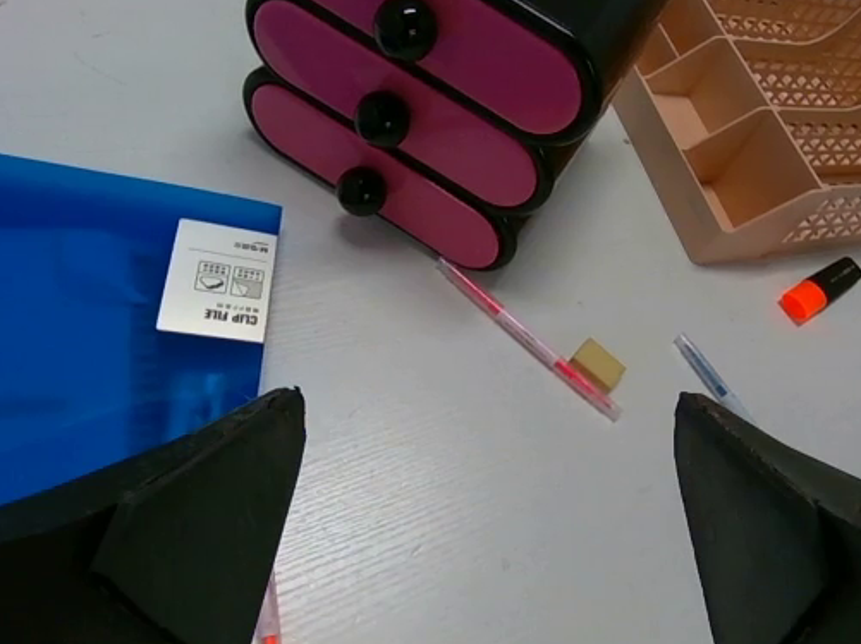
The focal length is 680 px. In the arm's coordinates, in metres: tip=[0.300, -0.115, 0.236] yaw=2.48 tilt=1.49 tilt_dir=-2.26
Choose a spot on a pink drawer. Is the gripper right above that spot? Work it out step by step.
Pink drawer: pixel (318, 59)
Going straight down, the gripper lands at: (340, 611)
Gap right in the picture ≈ -0.066 m
Gap up in the picture ≈ 0.257 m
Picture right, in the arm's axes = (cos(yaw), sin(yaw)) = (cos(2.48), sin(2.48)) = (-0.789, 0.614)
Picture up, in the arm's axes = (-sin(yaw), cos(yaw)) = (-0.614, -0.789)
Move = gap right × picture right + gap up × picture up = -0.066 × (-0.789, 0.614) + 0.257 × (-0.614, -0.789) = (-0.106, -0.243) m
Goal = tip + move = (0.300, -0.115) + (-0.106, -0.243) = (0.194, -0.358) m
Length of the move = √((-0.106)² + (-0.243)²) = 0.265 m
Lined up (within 0.02 m)? 0.265 ≥ 0.02, so no
